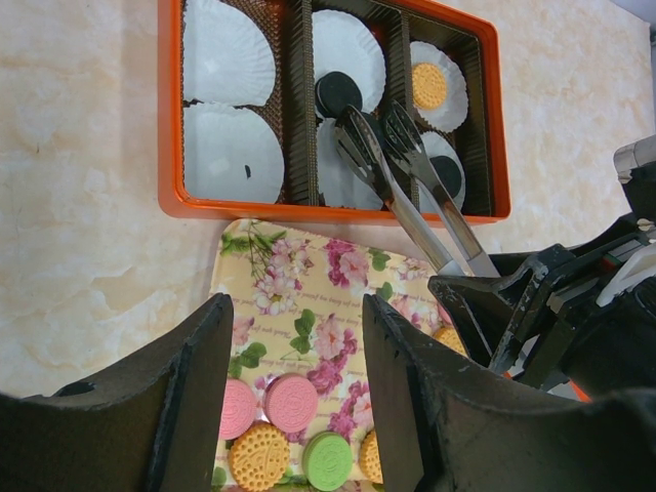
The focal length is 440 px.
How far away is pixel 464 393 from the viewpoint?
71 millimetres

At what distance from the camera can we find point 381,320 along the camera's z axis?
0.117 m

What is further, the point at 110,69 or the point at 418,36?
the point at 418,36

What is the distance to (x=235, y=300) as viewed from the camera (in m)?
0.344

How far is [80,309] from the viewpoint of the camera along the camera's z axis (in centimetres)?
28.9

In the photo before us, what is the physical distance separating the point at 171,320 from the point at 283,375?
10.1cm

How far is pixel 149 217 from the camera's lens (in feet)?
1.042

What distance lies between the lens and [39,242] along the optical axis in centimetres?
27.9

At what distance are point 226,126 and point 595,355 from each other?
0.285 meters

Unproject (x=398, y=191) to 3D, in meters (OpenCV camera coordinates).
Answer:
(0.054, -0.043, 0.353)

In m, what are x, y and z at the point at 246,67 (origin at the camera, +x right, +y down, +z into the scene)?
(-0.067, -0.146, 0.357)

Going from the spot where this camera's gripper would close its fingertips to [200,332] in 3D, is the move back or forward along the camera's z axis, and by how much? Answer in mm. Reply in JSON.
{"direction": "back", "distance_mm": 47}

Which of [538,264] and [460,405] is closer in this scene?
[460,405]

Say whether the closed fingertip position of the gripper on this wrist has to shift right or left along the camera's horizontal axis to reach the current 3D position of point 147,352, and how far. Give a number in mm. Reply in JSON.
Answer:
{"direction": "left", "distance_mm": 27}

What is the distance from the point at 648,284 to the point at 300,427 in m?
0.256

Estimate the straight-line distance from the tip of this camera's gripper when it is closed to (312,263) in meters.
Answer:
0.234

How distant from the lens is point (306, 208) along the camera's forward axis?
1.054 ft

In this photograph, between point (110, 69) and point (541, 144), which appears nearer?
point (110, 69)

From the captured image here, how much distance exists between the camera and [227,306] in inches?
5.19

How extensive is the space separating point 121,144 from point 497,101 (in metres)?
0.354

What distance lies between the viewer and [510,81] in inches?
21.93

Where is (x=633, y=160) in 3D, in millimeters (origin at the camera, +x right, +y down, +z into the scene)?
(120, -34, 181)

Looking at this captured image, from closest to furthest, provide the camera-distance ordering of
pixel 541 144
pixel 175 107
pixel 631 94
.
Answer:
pixel 175 107
pixel 541 144
pixel 631 94

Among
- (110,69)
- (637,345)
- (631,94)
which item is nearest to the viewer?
(637,345)

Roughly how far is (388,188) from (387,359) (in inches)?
10.23

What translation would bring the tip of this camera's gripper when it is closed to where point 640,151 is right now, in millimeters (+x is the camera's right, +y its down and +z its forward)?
(131, -56, 29)

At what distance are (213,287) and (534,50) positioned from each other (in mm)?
519
